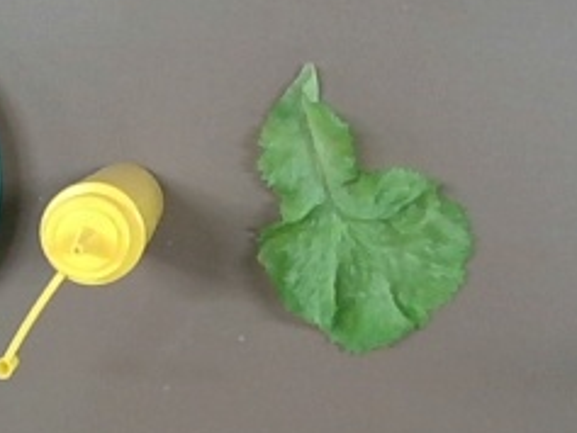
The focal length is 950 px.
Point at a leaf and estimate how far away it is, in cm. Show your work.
Position in the image: (359, 234)
Edge pixels: (256, 145), (433, 313)
Span in pixels = sqrt((433 - 256)^2 + (313 - 145)^2) = 244 px
Physical span: about 14.6 cm
Depth = focal length * physical span / span in pixels = 950 * 14.6 / 244 = 56.8 cm
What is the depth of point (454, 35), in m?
0.548
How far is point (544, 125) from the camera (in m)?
0.555
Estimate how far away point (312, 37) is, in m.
0.550
